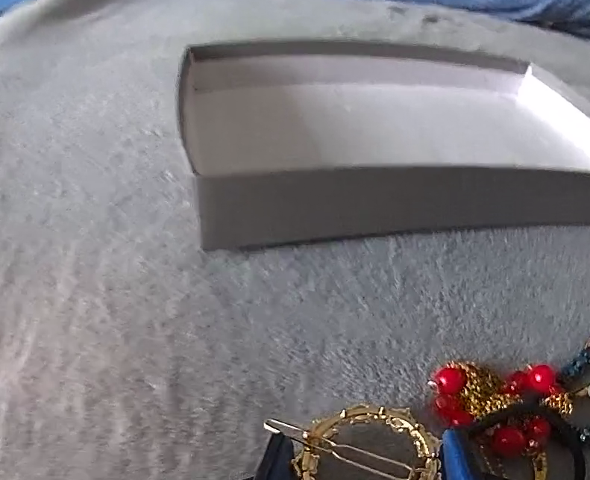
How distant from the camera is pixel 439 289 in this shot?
0.575 ft

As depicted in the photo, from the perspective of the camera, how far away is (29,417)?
124 millimetres

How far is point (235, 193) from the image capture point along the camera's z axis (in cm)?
16.6

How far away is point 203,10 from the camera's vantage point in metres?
0.555

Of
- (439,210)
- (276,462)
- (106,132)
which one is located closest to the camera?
(276,462)

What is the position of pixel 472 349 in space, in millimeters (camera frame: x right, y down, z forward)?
(63, 38, 152)

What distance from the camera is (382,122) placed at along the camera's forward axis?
0.290 m

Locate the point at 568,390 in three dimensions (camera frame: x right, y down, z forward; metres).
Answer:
(0.098, 0.051, 0.137)

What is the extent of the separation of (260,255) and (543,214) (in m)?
0.141

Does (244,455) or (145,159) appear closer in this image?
(244,455)

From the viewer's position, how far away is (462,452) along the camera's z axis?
9.5 cm

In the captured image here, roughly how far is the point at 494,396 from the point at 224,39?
1.392ft

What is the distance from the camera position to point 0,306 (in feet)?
0.524

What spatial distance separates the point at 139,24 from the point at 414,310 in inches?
20.07

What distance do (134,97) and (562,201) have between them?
0.287m

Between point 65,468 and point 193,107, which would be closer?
point 65,468

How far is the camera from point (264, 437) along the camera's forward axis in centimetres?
12.5

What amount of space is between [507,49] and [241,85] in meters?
0.425

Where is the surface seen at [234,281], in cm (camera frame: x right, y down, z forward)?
(-2.3, 1.5, 17.5)

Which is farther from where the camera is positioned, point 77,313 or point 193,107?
point 193,107

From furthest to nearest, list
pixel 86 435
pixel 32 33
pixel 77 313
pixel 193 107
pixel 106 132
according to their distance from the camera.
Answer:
pixel 32 33, pixel 193 107, pixel 106 132, pixel 77 313, pixel 86 435

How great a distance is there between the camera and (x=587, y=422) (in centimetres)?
12.6

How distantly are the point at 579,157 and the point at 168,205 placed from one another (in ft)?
0.931
